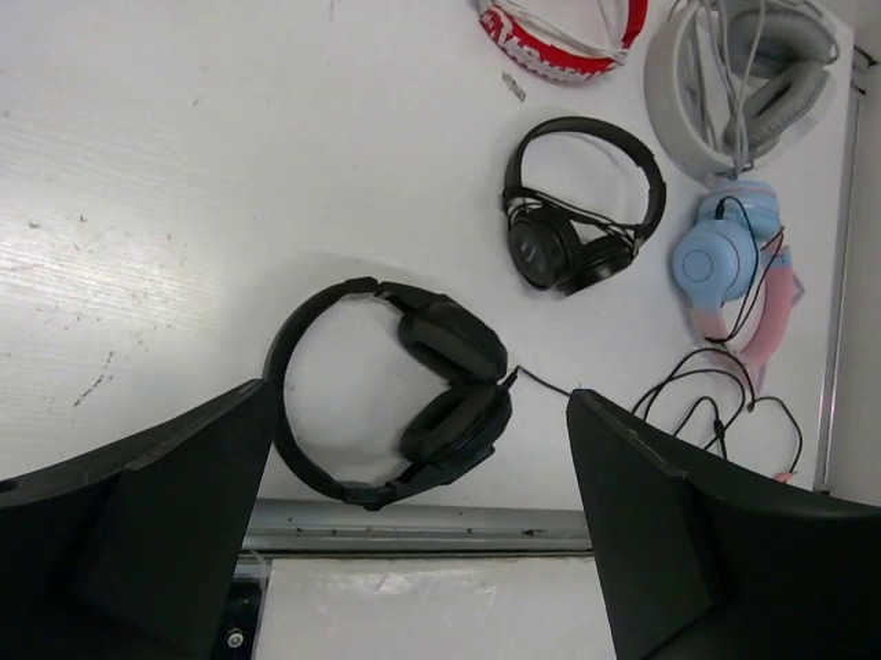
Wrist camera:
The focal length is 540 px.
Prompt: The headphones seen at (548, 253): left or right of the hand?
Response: right

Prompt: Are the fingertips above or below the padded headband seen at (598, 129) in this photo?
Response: Below.

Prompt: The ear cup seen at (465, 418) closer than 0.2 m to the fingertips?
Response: No.

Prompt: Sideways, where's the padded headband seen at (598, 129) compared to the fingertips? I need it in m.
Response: right: 0.15

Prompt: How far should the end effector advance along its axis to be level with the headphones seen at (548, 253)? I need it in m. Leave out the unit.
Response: 0.24

